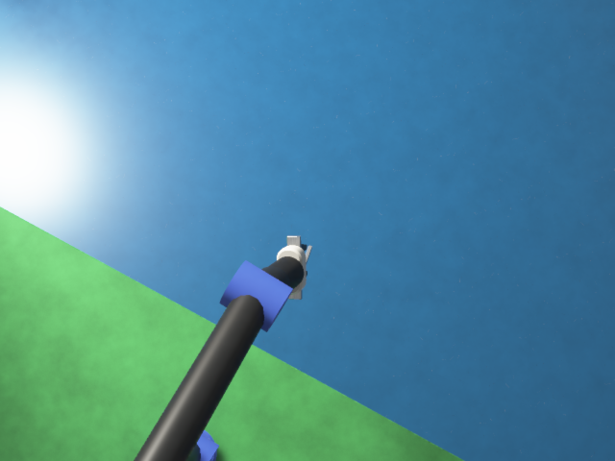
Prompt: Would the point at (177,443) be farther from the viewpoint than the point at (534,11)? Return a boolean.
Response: false

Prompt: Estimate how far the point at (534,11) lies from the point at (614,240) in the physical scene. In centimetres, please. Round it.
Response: 66 cm

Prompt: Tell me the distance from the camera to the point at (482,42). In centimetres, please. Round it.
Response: 241 cm

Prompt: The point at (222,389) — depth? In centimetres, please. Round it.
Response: 105 cm

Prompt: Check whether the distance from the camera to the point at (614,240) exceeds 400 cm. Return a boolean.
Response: false

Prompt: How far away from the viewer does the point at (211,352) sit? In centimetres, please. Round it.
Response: 106 cm

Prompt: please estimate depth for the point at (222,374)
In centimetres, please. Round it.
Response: 105 cm

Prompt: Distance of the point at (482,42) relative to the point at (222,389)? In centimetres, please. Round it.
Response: 163 cm

